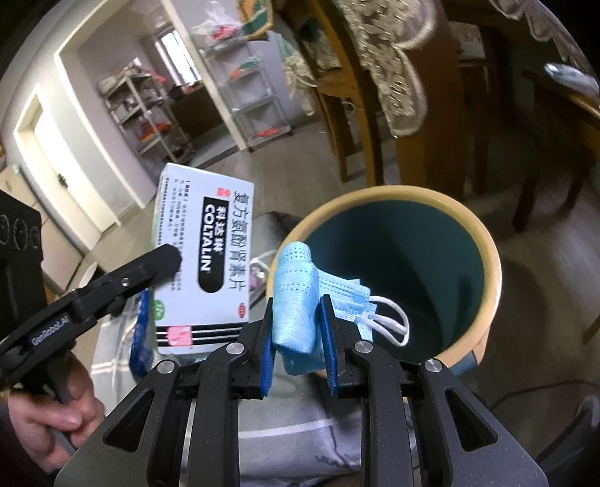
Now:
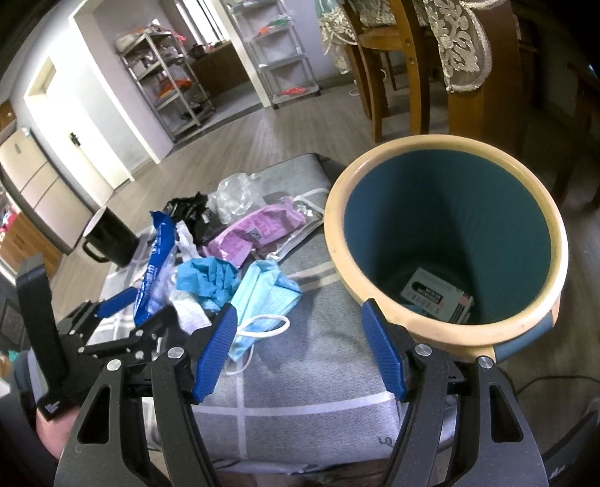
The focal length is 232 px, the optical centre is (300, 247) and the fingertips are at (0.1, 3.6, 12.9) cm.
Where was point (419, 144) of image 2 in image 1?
[360, 199]
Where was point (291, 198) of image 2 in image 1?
[249, 260]
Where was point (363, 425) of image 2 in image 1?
[302, 445]
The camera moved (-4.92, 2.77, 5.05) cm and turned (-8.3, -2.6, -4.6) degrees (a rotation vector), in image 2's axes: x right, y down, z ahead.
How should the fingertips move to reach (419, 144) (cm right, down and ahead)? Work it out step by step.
Same point in image 1: (360, 199)
Lens distortion: too large to triangulate
Depth by eye: about 24.5 cm
Right of the camera: about 15.1 cm
Down from the camera: about -13.1 cm
Offset = (right, down, depth) - fingertips = (15.1, -13.1, 24.5) - (0.1, 3.6, 12.9) = (15.0, -16.7, 11.6) cm
Between the fingers? no
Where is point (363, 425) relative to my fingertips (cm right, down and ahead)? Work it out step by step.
Same point in image 1: (302, 445)
Lens distortion: too large to triangulate
Depth by eye: about 12.6 cm
Right of the camera: about 4.5 cm
Down from the camera: about 12.8 cm
Offset = (right, down, depth) - fingertips = (4.5, 12.8, 12.6) - (0.1, 3.6, 12.9) = (4.4, 9.2, -0.3) cm
Between the fingers? no
